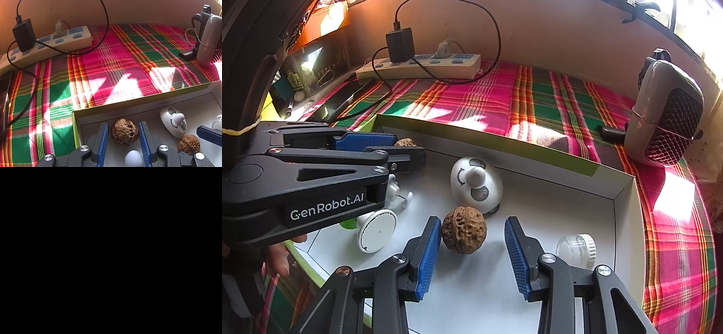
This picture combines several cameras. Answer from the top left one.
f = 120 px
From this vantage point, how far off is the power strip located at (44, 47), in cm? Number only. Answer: 20.0
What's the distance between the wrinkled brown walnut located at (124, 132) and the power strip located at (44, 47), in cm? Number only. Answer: 23.0
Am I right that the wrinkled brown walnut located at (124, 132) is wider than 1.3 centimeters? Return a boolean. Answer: true
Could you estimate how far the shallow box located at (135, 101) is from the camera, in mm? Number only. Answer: 129
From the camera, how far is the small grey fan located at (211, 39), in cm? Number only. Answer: 18.5
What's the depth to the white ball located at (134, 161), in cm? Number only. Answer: 9.9
